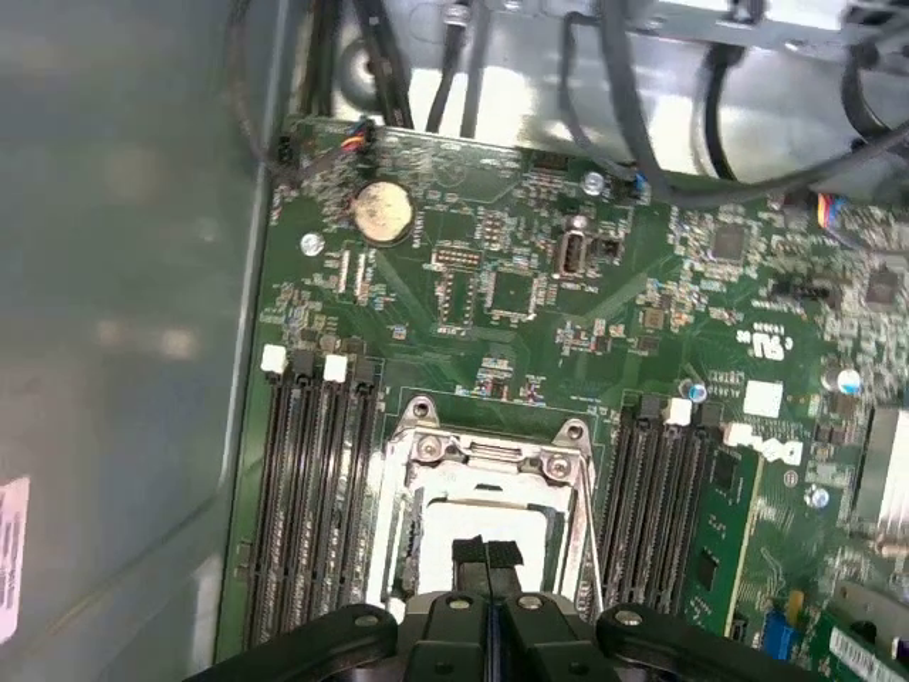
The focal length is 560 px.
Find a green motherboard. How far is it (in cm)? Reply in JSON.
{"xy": [503, 287], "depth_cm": 20.3}
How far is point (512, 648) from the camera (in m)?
0.104
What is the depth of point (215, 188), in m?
0.161
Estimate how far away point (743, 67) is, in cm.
21.1
